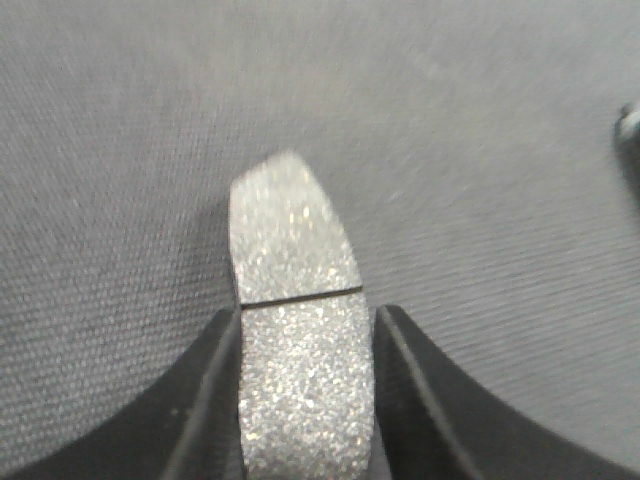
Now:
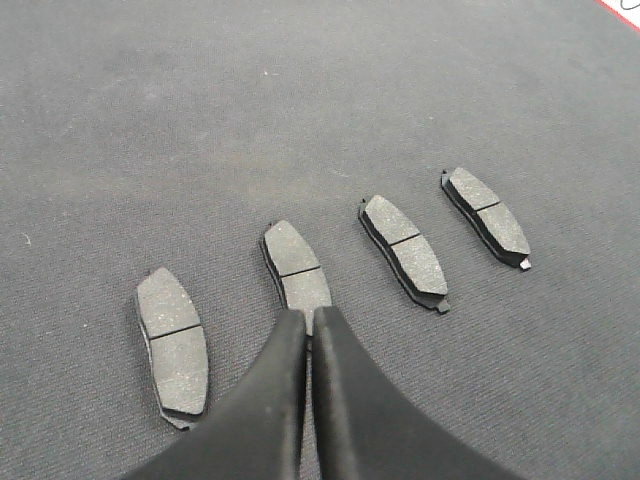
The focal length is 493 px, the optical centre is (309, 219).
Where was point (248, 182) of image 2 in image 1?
[211, 40]
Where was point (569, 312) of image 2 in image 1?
out of view
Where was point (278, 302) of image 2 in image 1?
[210, 380]
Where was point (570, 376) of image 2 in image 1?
out of view
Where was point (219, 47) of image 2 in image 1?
out of view
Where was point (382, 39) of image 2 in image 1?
out of view
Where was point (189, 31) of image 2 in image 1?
out of view
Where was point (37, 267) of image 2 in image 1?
out of view
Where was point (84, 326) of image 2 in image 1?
out of view
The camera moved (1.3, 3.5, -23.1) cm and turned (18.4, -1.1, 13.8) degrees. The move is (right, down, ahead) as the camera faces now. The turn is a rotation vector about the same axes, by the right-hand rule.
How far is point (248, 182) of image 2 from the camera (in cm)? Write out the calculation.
Match in image 1: (211, 40)
Lens distortion: small
Corrected for the turn = (211, 40) rotated by (-18.4, 1.1, -13.8) degrees = (207, 230)
Shift in y = 230 − 182 = 48 px
Pixels from centre = 230 − 219 = 11 px
Depth = (focal length × move down − pixels from centre × move ahead) ÷ shift = (493 × 3.5 − 11 × (-23.1)) ÷ 48 = (1725.5 − (-254.1)) ÷ 48 = 1979.6 ÷ 48 = 41.2 cm
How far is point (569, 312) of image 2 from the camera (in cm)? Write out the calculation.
Match in image 1: out of view, so can't triangulate
Depth ≈ 39.7 cm
